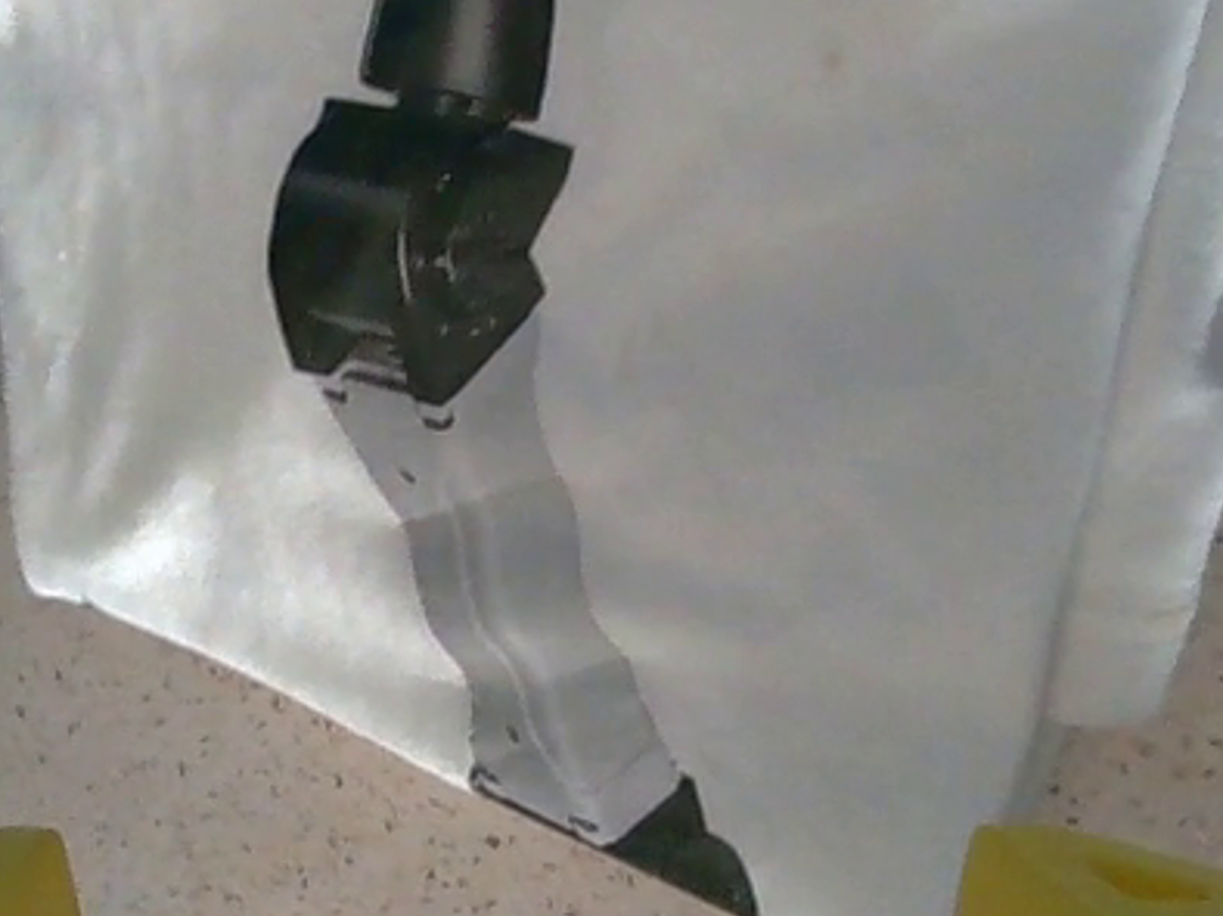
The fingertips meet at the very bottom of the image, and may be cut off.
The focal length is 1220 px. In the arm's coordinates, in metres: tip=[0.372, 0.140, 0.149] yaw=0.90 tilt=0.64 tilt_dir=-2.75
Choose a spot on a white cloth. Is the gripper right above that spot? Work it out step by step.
White cloth: at (963, 141)
Going straight down, the gripper lands at: (951, 522)
Gap right in the picture: about -0.001 m
Gap up in the picture: about 0.063 m
Picture right, in the arm's axes = (cos(yaw), sin(yaw)) = (cos(0.90), sin(0.90)) = (0.622, 0.783)
Picture up, in the arm's axes = (-sin(yaw), cos(yaw)) = (-0.783, 0.622)
Move = gap right * picture right + gap up * picture up = -0.001 * (0.622, 0.783) + 0.063 * (-0.783, 0.622) = (-0.050, 0.038) m
Target = tip + move = (0.372, 0.140) + (-0.050, 0.038) = (0.322, 0.178) m
Length of the move = sqrt((-0.050)^2 + 0.038^2) = 0.063 m
Lined up (within 0.02 m)? 0.063 >= 0.02, so no
